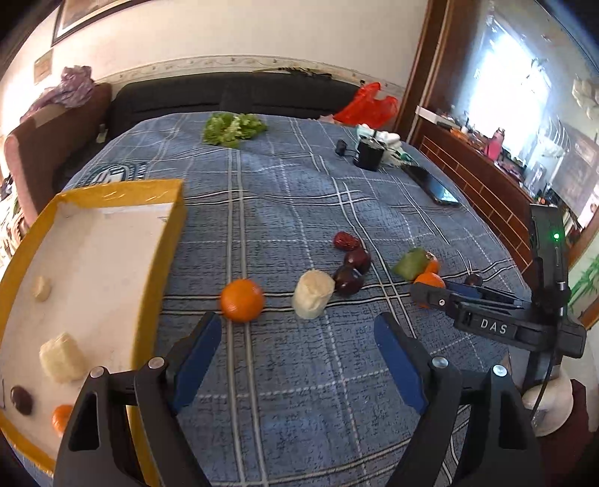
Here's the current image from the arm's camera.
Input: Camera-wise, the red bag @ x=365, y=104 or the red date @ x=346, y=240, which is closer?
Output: The red date is closer to the camera.
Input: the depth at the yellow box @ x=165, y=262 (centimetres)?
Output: 17.5 centimetres from the camera.
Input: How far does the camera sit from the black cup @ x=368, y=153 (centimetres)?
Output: It's about 40.2 centimetres away.
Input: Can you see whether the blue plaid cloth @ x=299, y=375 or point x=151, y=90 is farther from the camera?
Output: Point x=151, y=90, it's more distant.
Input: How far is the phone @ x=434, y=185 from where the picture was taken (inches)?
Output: Around 16.6 inches.
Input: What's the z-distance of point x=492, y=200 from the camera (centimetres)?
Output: 71.3 centimetres or so.
